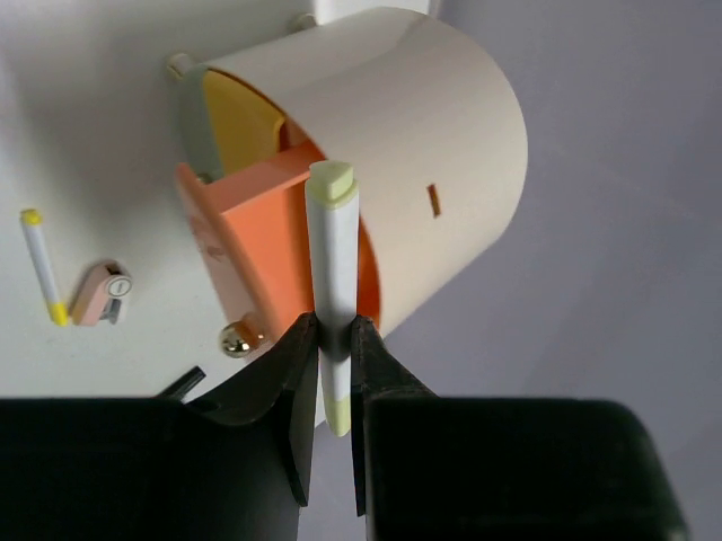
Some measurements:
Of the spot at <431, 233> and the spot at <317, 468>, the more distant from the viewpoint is the spot at <317, 468>.
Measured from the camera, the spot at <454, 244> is 32 cm away.
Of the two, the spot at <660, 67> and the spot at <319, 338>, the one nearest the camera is the spot at <319, 338>.
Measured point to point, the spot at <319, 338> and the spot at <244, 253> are 9 cm apart.
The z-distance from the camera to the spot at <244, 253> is 22 cm.
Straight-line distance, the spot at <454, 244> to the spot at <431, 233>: 3 cm.
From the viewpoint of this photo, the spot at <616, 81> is 44 cm away.
